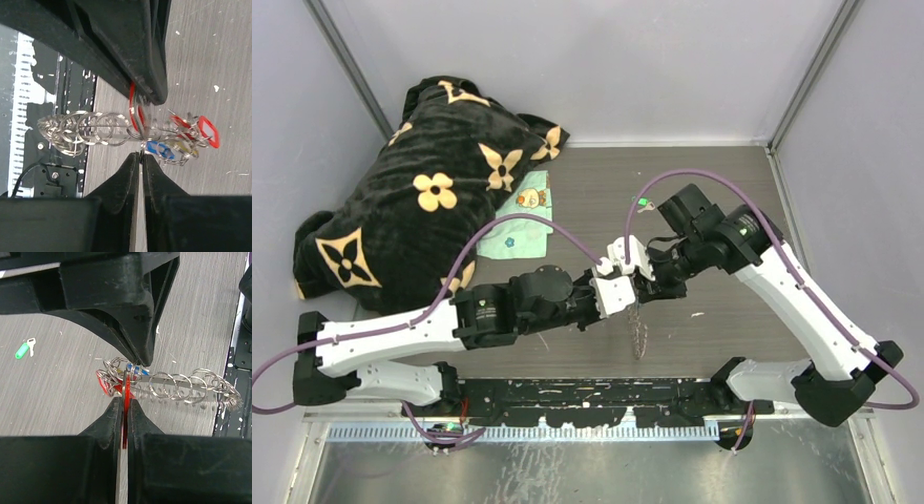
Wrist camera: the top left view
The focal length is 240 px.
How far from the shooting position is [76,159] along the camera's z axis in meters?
0.414

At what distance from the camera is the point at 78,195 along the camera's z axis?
1.387 ft

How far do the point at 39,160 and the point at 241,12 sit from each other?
0.403 metres

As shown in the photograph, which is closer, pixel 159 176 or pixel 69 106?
pixel 159 176

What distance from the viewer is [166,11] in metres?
0.109

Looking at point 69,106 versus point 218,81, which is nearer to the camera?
point 218,81

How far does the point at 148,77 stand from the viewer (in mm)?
95

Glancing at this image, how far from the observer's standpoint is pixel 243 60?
36.8 centimetres

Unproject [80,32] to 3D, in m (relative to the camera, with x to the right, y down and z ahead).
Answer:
(-0.013, -0.028, 0.072)

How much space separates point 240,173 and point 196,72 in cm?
18.4

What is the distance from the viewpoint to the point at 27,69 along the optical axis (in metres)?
0.397

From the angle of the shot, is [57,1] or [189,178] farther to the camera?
[189,178]

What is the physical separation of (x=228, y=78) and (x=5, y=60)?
1.174 ft

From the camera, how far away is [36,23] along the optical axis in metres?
0.065

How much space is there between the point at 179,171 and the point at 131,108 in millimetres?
321

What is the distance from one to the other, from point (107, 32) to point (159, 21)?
0.050 m

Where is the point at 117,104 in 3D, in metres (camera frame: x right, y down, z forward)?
(-0.013, -0.034, 0.394)

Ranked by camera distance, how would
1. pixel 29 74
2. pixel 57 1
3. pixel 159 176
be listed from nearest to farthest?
1. pixel 57 1
2. pixel 159 176
3. pixel 29 74

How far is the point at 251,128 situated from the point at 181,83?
140 millimetres

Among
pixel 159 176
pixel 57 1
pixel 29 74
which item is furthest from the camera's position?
pixel 29 74

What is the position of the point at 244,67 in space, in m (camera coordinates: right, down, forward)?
(0.188, -0.093, 0.370)

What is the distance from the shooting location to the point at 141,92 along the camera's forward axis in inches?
4.32

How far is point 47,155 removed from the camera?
0.415 m
